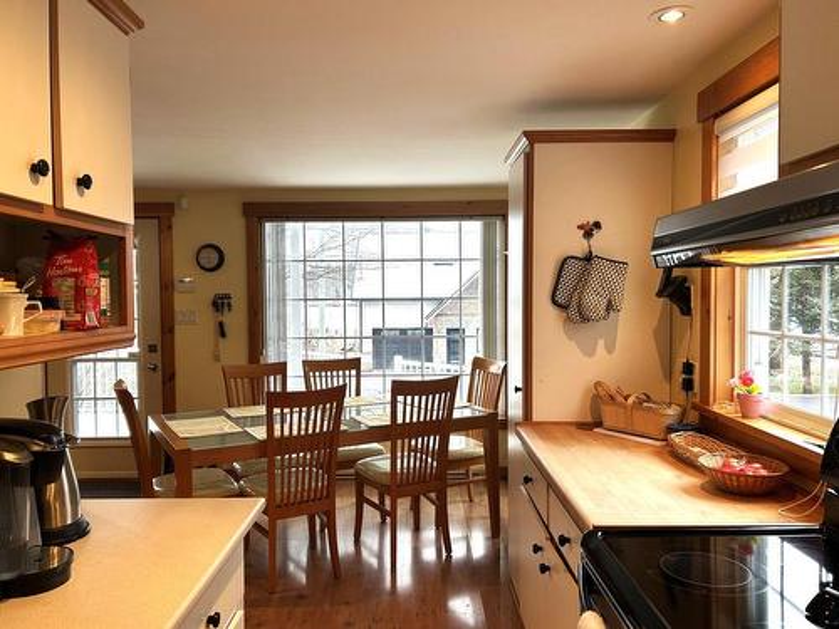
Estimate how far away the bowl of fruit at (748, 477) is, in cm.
174.1
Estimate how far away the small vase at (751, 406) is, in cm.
206.2
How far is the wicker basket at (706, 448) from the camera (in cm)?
208.2
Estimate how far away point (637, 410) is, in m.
2.441
